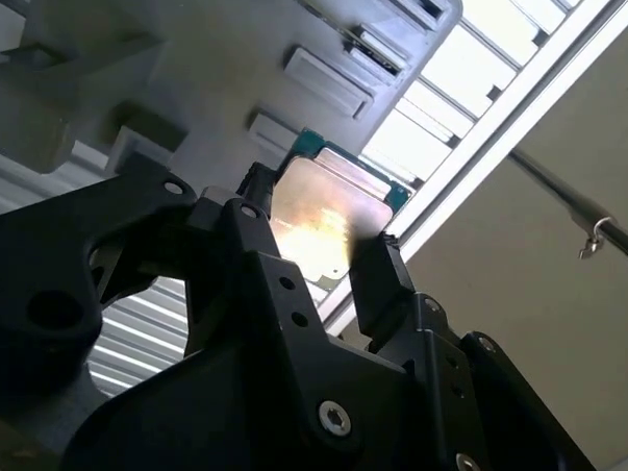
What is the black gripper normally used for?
It is used to grasp and hold objects.

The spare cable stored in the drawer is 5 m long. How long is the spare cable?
The spare cable is 5 m long.

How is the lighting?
Uneven, with bright glare and dark shadows.

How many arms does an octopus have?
Eight arms.

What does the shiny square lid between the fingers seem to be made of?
It seems to be made of metal.

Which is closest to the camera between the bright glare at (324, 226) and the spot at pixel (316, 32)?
The bright glare at (324, 226).

